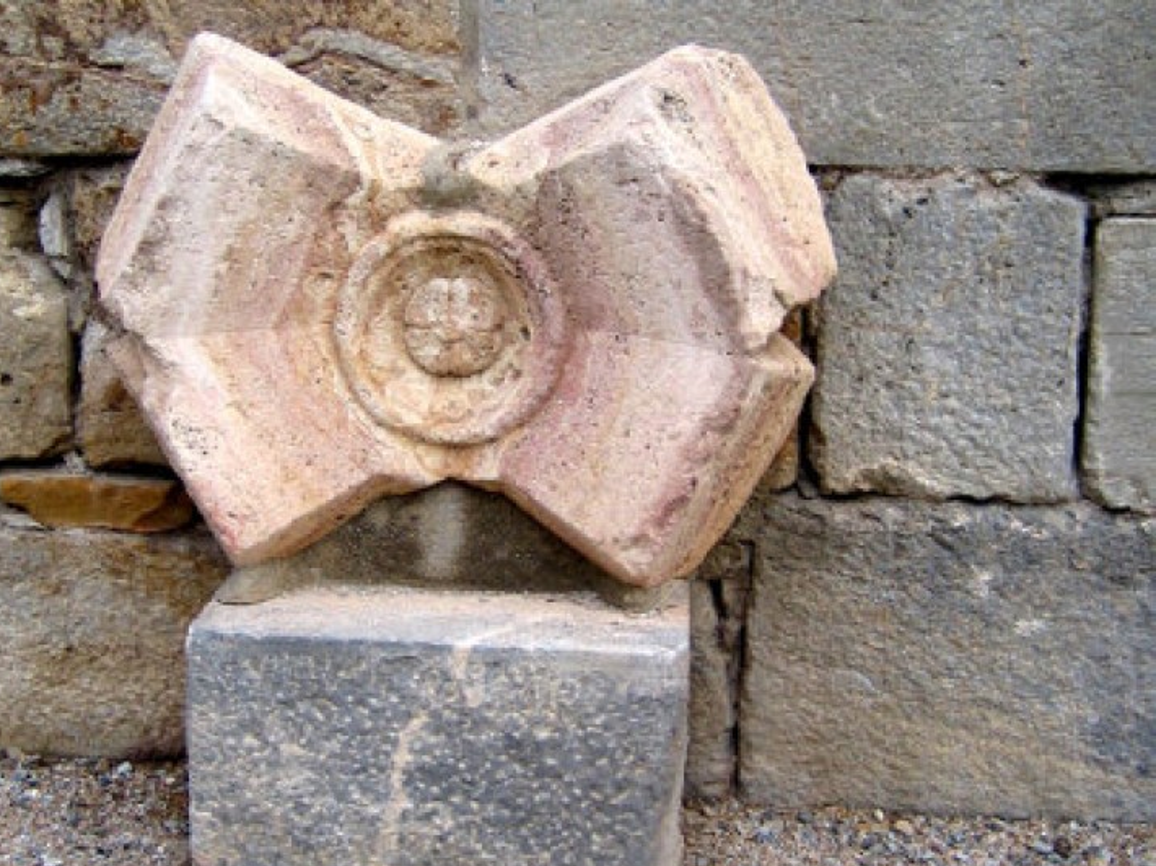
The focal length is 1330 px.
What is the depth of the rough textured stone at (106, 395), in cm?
220.3
